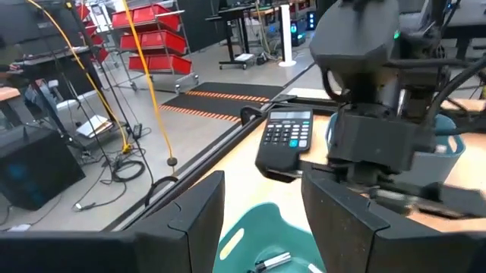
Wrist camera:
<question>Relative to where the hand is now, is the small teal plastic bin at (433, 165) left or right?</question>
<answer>Right.</answer>
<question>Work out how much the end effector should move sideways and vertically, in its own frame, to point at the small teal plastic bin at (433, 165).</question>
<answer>Right 27.5 centimetres and down 10.9 centimetres.</answer>
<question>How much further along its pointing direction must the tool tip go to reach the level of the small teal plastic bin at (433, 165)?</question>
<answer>Around 23.8 centimetres.</answer>
